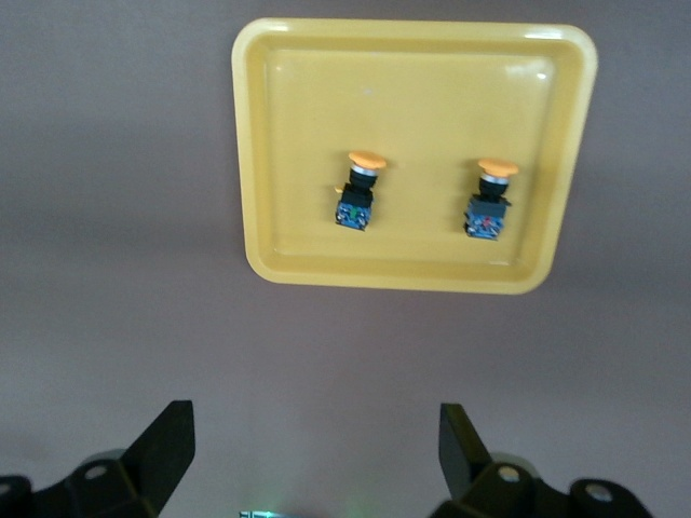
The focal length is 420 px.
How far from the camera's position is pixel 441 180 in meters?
0.45

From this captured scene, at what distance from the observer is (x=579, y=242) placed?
0.47 m

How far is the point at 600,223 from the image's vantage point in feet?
1.49

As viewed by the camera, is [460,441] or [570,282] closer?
[460,441]

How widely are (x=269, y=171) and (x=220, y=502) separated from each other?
1.789 feet

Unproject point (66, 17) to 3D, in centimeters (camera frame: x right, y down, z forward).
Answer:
(-27.6, -23.8, 40.6)

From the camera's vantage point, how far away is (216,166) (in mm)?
455

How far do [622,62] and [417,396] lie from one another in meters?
0.44

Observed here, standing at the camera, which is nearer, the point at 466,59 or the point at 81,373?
the point at 466,59

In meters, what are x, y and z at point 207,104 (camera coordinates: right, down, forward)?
(-0.145, -0.162, 0.430)

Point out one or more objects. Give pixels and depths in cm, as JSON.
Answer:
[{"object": "yellow tray", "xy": [390, 277], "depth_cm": 46.9}]

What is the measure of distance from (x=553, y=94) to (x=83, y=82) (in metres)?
0.48

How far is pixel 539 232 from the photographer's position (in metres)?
0.45

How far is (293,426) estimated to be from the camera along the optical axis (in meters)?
0.59

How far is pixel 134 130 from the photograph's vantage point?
444mm

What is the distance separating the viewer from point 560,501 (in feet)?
0.33

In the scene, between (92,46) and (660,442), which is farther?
(660,442)

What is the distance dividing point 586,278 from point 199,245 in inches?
17.90
